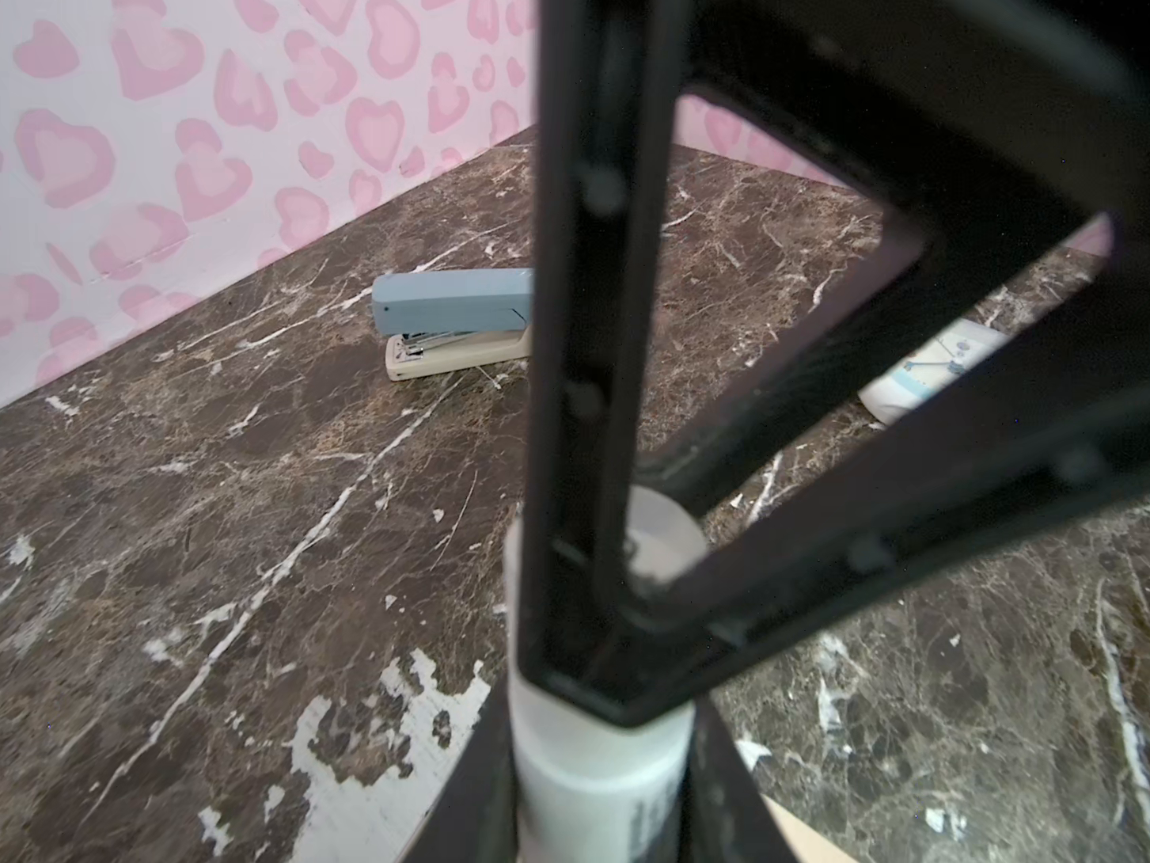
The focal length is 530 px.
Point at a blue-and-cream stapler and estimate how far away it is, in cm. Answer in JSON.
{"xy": [456, 317], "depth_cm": 37.4}
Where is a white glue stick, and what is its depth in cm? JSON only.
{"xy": [598, 775], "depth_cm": 6.4}
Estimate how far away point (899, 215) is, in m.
0.068
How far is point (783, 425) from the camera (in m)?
0.074
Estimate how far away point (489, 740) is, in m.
0.074
